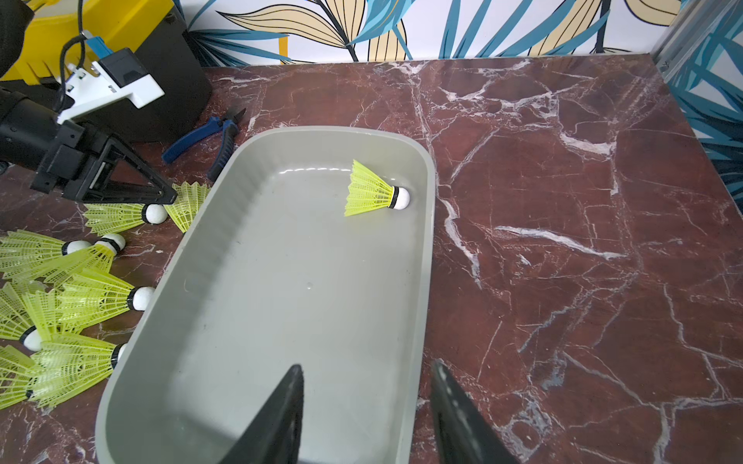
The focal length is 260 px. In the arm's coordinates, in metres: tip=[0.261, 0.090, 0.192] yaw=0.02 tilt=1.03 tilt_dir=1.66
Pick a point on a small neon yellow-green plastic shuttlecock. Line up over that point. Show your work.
Small neon yellow-green plastic shuttlecock: pixel (112, 218)
Where the gripper would land: (387, 394)
Gap right in the image ≈ -0.358 m
Gap up in the image ≈ 0.185 m
Image right, in the arm's axes = (cos(yaw), sin(yaw)) = (cos(0.02), sin(0.02)) = (1.000, 0.020)
Image up, in the arm's axes = (-sin(yaw), cos(yaw)) = (-0.020, 1.000)
Move = gap right · image right + gap up · image up = -0.358 · (1.000, 0.020) + 0.185 · (-0.020, 1.000) = (-0.362, 0.178) m
Target = tip + move = (0.261, 0.090) + (-0.362, 0.178) = (-0.101, 0.268) m
Distance to move = √((-0.362)² + 0.178²) = 0.403 m
Lined up already (within 0.02 m)? 0.403 ≥ 0.02, so no
